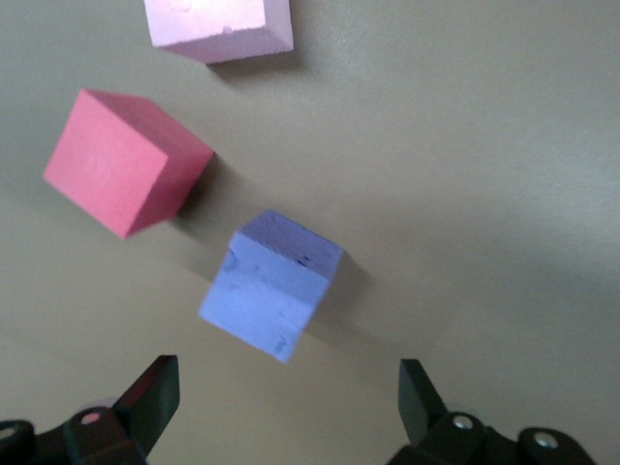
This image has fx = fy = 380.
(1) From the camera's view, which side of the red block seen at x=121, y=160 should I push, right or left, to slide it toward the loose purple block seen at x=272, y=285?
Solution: left
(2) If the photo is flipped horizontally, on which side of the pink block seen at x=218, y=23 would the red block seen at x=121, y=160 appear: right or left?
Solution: right
